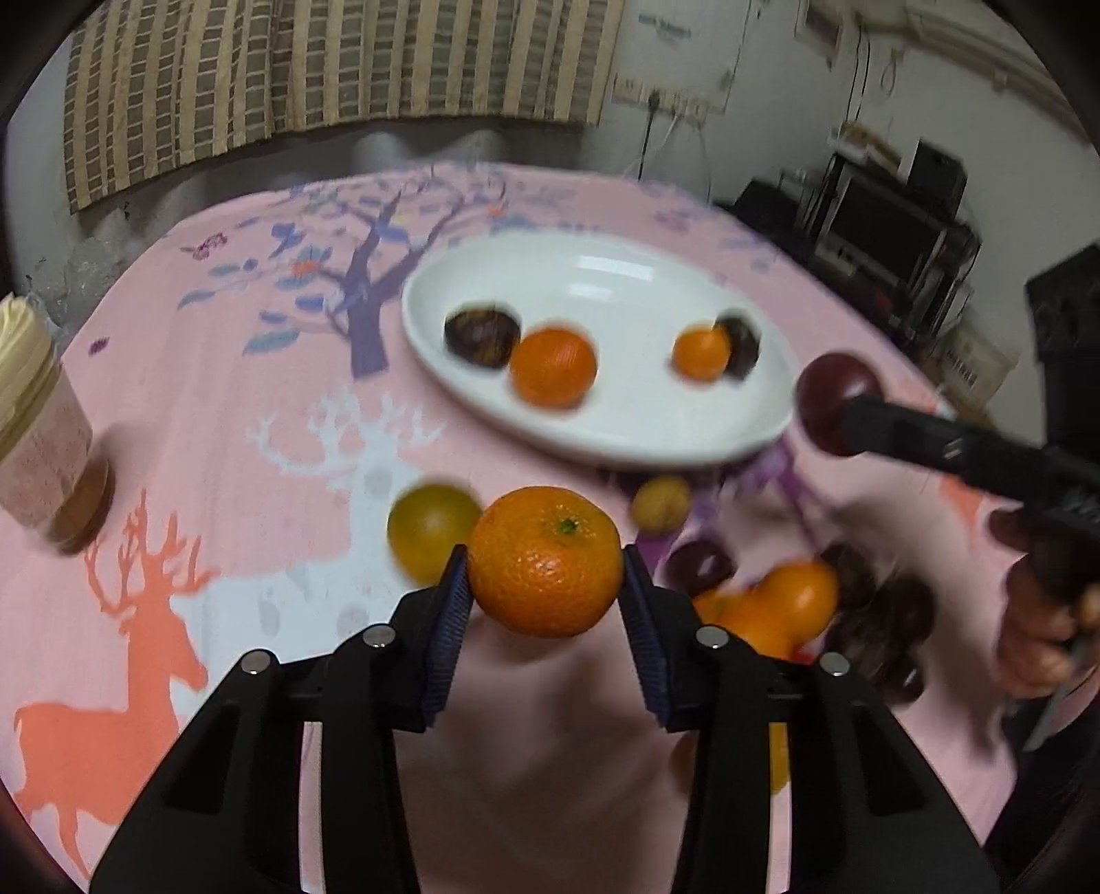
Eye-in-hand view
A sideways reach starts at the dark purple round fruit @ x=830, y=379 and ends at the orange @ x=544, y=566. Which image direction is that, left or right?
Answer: left
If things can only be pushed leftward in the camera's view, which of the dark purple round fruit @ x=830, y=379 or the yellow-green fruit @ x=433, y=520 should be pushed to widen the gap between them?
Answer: the yellow-green fruit
